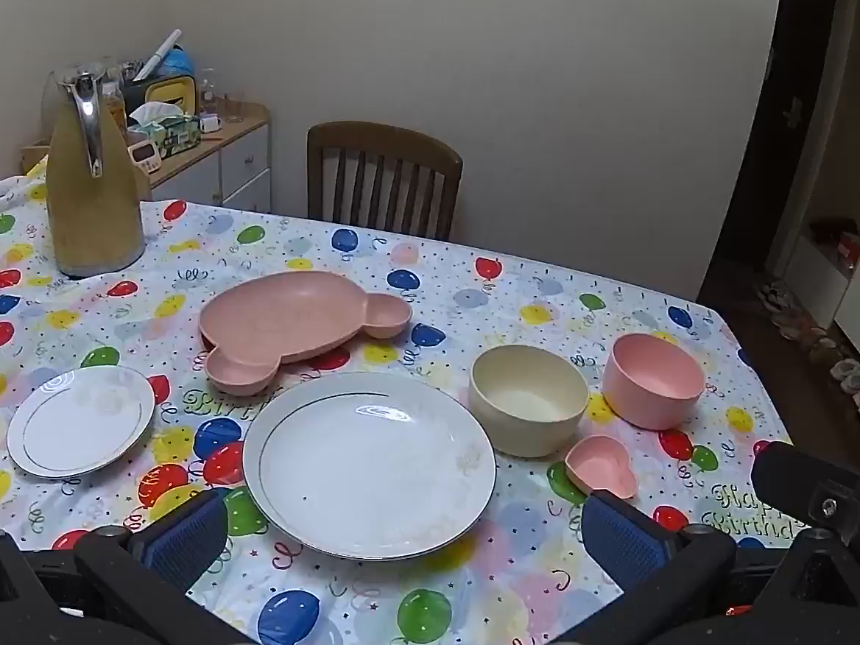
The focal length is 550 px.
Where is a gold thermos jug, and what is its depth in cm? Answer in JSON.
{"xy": [94, 213], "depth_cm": 62.3}
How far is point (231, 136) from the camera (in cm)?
117.3
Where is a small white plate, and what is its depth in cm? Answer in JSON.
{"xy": [82, 419], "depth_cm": 45.1}
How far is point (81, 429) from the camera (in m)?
0.441
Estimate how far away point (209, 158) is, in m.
1.090
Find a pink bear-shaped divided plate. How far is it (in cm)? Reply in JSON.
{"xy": [266, 322], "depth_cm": 60.7}
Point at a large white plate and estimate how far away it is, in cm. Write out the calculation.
Pixel: (364, 465)
Edges: (244, 466), (495, 466)
Span in pixels = 495 - 244 = 251 px
True span ≈ 19.7 cm
Distance from the camera = focal length × true span / span in pixels = 550 × 19.7 / 251 = 43.2 cm
